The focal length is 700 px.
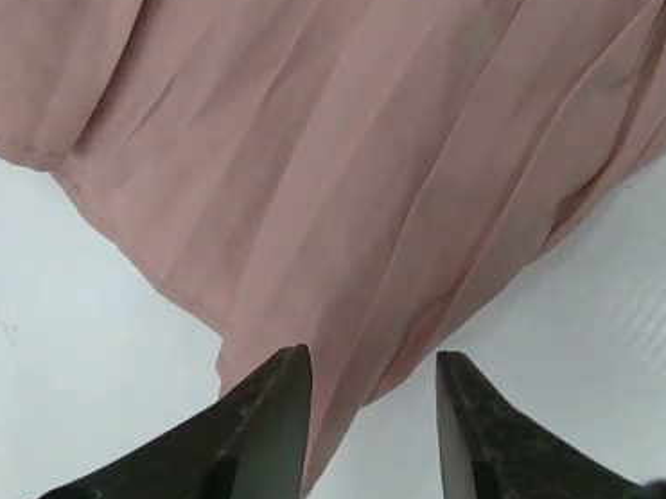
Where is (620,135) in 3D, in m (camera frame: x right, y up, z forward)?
(0.063, 0.025, 0.149)

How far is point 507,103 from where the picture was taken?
0.496 feet

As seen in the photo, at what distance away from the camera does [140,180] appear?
197mm

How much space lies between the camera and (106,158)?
201mm

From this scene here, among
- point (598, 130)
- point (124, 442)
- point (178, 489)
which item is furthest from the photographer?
point (124, 442)

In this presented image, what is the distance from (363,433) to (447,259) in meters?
0.075

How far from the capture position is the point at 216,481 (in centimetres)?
8.3

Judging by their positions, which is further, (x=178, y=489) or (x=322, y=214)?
(x=322, y=214)

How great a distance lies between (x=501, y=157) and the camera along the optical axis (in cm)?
15.4

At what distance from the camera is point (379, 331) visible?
0.169 meters

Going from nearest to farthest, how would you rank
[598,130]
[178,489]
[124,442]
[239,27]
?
[178,489]
[598,130]
[239,27]
[124,442]

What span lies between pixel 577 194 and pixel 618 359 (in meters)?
0.048

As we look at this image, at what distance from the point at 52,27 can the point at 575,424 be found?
16.9cm

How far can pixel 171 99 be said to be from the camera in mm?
189

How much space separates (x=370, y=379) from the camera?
0.174 metres

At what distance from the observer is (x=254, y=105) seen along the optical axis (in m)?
0.180

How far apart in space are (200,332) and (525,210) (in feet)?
0.366

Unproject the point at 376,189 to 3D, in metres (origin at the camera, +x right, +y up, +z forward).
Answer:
(0.010, 0.013, 0.160)

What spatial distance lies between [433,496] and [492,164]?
0.358 feet

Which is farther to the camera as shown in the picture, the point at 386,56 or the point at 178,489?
the point at 386,56

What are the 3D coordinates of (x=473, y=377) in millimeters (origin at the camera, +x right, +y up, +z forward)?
(24, -22, 118)

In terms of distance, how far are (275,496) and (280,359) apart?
0.026m

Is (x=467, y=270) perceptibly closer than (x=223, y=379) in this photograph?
Yes
